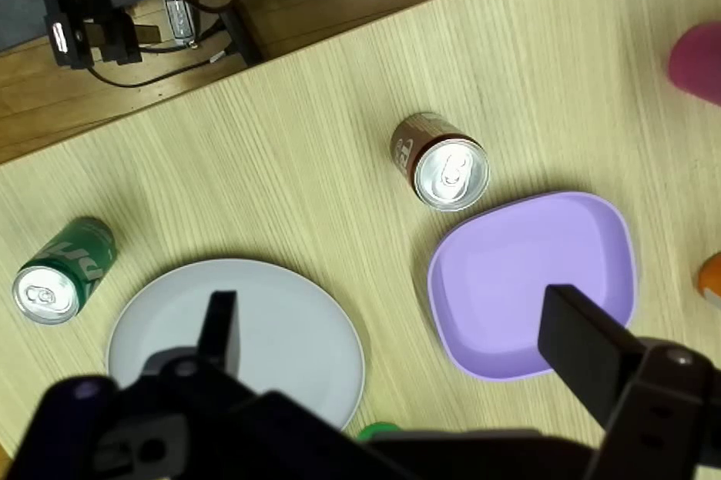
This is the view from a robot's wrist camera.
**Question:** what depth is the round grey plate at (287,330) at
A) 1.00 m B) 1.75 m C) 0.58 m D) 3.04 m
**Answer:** C) 0.58 m

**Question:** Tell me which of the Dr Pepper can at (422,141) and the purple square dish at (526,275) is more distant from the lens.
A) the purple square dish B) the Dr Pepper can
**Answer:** A) the purple square dish

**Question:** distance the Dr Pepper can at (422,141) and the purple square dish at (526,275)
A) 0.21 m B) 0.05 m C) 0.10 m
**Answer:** A) 0.21 m

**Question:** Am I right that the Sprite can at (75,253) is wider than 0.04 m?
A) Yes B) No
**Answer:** A) Yes

